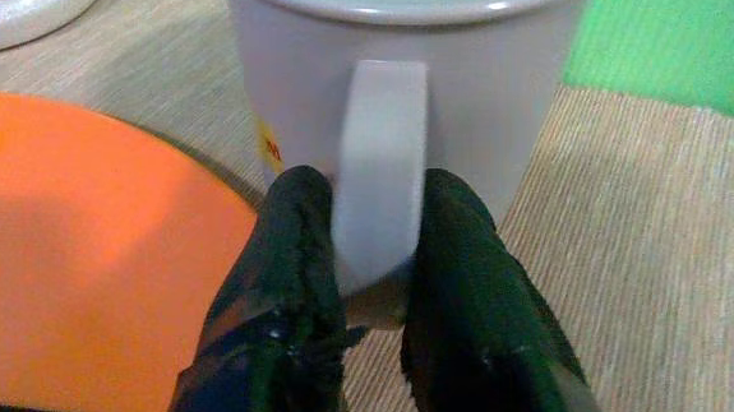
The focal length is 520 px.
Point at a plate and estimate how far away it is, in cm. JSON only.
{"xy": [79, 244], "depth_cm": 15.7}
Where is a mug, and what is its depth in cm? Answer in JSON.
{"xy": [383, 14], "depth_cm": 8.1}
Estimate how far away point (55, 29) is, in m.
0.248
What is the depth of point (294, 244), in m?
0.066
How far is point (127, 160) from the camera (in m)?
0.175
